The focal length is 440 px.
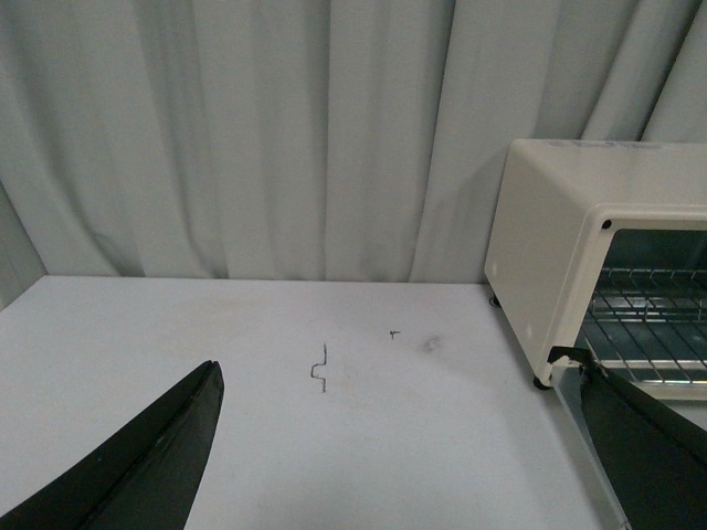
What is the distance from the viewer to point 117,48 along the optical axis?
0.427m

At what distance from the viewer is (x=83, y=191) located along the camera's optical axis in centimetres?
52.9

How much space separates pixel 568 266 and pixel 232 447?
32.1cm

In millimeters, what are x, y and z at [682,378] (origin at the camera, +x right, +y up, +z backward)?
(297, -96, -394)

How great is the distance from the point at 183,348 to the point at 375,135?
316mm

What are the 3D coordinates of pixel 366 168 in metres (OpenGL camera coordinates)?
(0.015, 0.117, -0.501)

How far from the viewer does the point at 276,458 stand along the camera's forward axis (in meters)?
0.372

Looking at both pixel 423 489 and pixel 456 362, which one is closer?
pixel 423 489

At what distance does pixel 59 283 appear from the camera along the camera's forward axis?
0.593m

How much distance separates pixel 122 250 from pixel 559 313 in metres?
0.530

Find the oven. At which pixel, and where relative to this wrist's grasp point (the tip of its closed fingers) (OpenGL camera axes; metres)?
(552, 242), offset (0.165, 0.047, -0.281)

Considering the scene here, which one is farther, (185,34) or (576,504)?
(185,34)

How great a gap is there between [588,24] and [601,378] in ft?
1.527

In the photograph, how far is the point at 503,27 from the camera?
0.416m

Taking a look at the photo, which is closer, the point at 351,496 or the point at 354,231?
the point at 351,496

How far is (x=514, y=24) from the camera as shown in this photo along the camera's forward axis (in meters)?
0.416

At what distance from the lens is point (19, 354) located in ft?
1.560

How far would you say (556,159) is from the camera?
42.2 cm
